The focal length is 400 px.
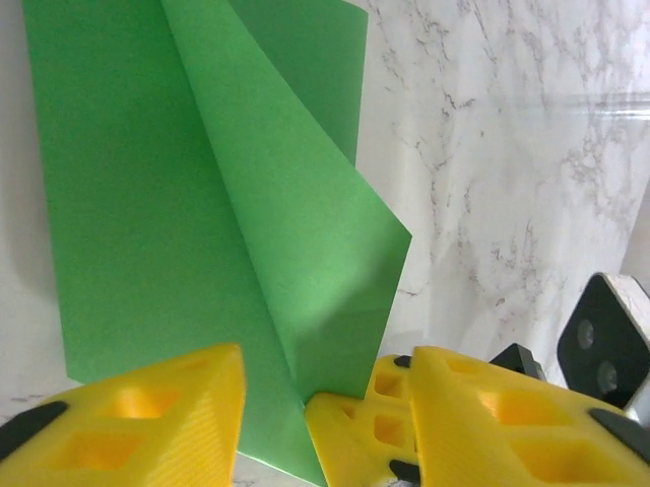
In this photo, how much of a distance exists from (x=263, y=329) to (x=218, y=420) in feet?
0.180

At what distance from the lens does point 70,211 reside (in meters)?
0.088

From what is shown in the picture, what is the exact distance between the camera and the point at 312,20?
12.2 centimetres

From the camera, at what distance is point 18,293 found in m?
0.086

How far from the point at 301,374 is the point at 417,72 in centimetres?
12.8

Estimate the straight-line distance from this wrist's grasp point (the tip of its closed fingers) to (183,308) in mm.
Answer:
46

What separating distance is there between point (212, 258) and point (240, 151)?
0.111 feet

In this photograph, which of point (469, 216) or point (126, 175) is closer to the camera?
point (126, 175)

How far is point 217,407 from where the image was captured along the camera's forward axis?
0.078m

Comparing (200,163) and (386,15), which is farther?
(386,15)

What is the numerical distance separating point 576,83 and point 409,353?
9.51 inches

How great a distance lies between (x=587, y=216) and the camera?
1.292 ft

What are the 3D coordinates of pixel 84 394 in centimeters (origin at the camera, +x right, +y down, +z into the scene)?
(-4.1, 2.6, 6.8)

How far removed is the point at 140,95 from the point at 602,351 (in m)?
0.149

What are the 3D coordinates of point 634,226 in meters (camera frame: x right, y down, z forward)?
(0.481, -0.023, 0.609)

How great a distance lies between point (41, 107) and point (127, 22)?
0.027 metres

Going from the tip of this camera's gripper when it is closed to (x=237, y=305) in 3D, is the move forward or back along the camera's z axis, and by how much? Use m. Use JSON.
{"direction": "forward", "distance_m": 0.029}

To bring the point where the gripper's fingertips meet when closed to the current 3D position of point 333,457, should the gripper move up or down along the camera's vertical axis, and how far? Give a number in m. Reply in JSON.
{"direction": "down", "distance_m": 0.044}

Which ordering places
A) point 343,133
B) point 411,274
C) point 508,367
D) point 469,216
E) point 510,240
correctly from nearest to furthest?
point 343,133
point 508,367
point 411,274
point 469,216
point 510,240

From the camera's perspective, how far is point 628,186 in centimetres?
49.7

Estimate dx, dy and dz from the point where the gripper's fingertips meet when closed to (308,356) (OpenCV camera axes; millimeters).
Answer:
(-6, 10, 43)

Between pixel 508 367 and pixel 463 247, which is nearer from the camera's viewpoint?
pixel 508 367

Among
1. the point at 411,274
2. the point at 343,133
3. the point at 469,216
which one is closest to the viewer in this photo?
the point at 343,133

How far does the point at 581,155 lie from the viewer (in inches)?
13.34

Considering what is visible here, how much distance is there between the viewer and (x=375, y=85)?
0.484 ft

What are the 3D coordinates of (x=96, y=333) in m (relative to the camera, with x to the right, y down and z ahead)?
(-0.056, 0.023, 0.098)

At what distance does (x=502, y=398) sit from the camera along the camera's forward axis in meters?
0.071
